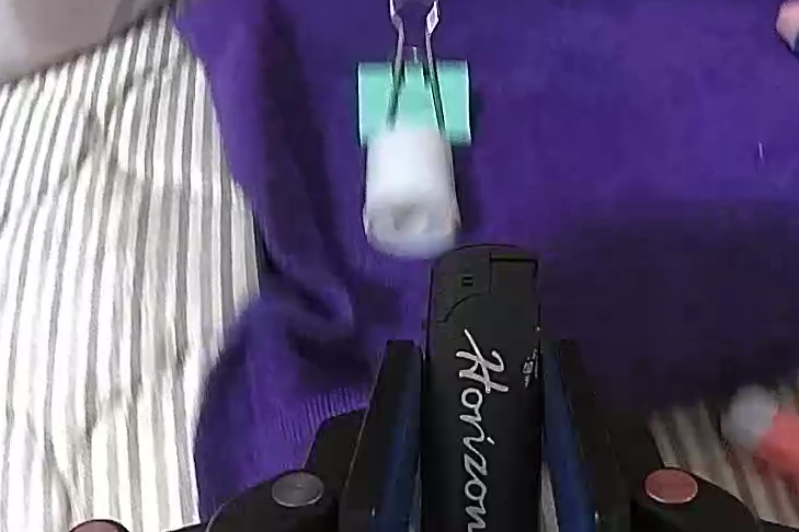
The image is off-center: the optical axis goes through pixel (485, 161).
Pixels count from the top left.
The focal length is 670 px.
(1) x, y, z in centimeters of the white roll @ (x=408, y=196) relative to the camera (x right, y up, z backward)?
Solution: -2.1, -0.2, -20.1
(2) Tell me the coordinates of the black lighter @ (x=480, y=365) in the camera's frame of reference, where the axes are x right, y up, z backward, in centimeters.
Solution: 0.0, -3.1, -11.7
